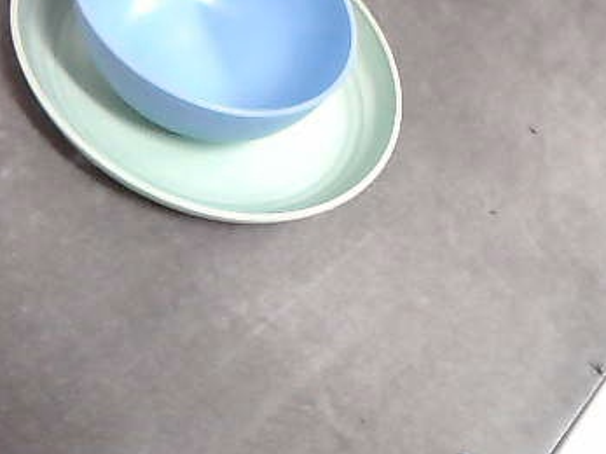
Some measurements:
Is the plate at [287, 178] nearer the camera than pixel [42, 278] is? No.
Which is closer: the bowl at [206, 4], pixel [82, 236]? Pixel [82, 236].
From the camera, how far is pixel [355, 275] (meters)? 0.407 m.
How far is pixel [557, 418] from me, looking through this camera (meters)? 0.407 m.
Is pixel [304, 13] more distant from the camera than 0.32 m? Yes.
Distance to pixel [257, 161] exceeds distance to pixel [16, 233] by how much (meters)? 0.064 m.
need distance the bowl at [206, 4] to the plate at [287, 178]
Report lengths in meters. 0.110 m.
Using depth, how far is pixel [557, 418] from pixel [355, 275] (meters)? 0.131 m.
